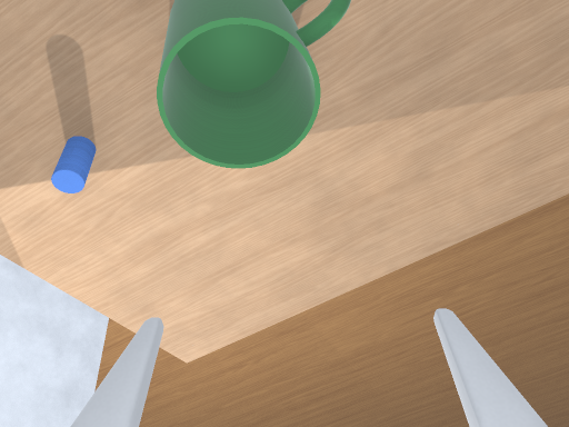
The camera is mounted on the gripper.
What distance separates the cylinder at (73, 165) from the camera? I need it in cm. 30.7 centimeters
Which has the larger depth value, the surface at (47, 341) or the mug at (240, 78)? The surface at (47, 341)
distance camera the surface at (202, 128)
I need it in cm. 26.8 centimeters
which is nearer, the surface at (122, 49) or the surface at (71, 387) The surface at (122, 49)
How far does the surface at (47, 92) lie from the point of view of this shot? I need it in cm. 30.7 centimeters
Work out how far the mug at (240, 78) is from the cylinder at (73, 165). I need it in cm. 13.7 centimeters
